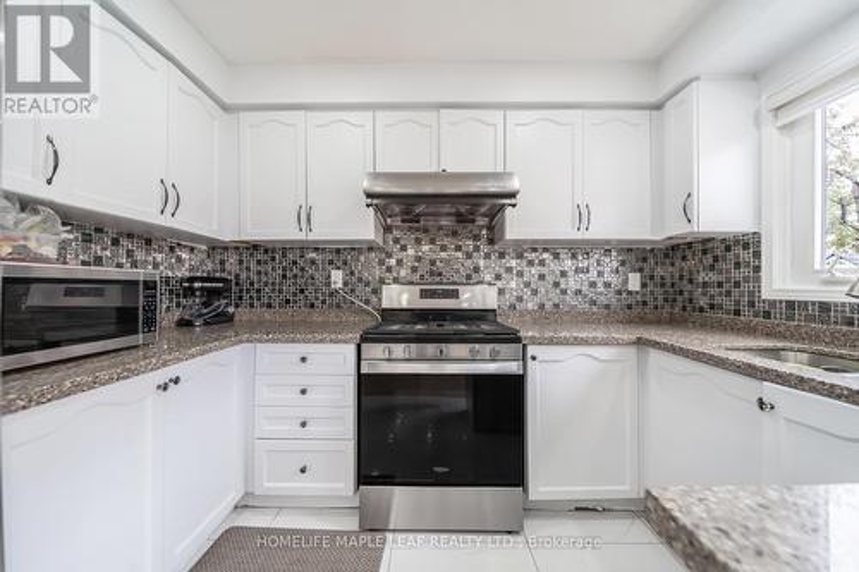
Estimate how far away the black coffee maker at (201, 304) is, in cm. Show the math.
Endpoints: (181, 301), (234, 301)
Real size ~ 29.6 cm
Apparent size = 234 - 181 = 53 px
Focal length ~ 390 px
Depth = focal length * real size / apparent size = 390 * 29.6 / 53 = 217.8 cm
